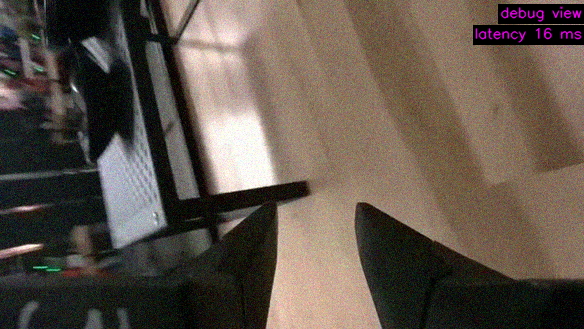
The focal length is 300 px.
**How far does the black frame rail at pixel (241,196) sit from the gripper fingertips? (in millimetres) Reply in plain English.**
Right now, the black frame rail at pixel (241,196) is 142 mm from the gripper tips.

